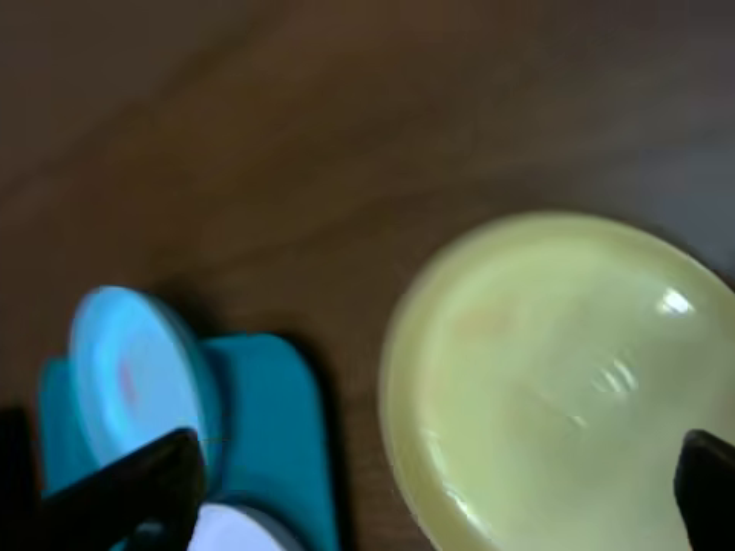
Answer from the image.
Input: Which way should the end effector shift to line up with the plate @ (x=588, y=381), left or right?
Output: right
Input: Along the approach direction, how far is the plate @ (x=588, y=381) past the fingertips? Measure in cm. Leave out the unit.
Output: 10.9
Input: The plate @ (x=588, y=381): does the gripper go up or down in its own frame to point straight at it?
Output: down
